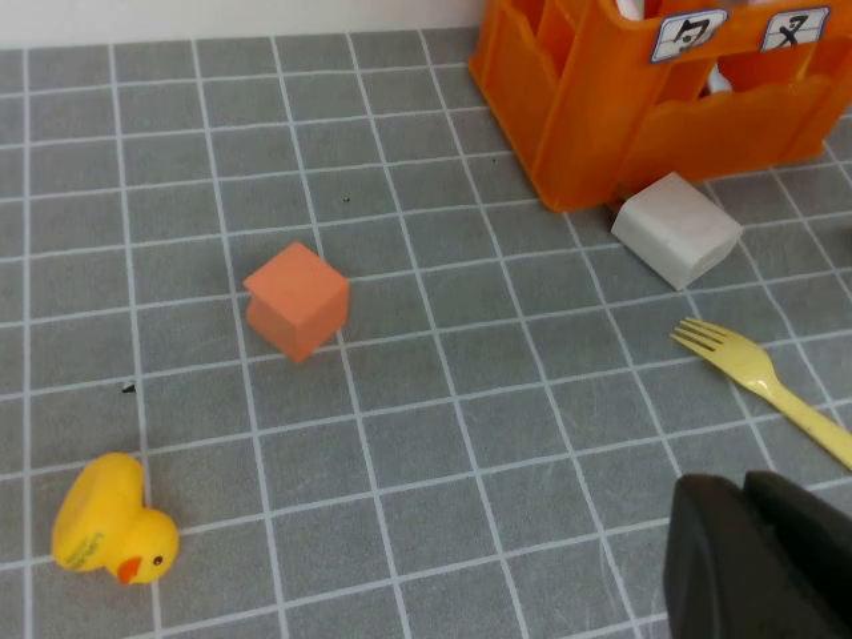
The span of the white block from edge to edge is six centimetres.
From the white block at (678, 229) to the small yellow rubber duck at (115, 521) it is thirty-two centimetres.
Comparing the small yellow rubber duck and the white block, the more distant object is the white block.
